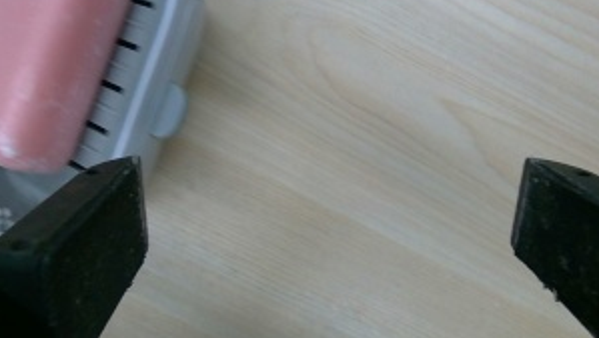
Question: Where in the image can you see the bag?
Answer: Not found

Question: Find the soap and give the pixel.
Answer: <27, 51>

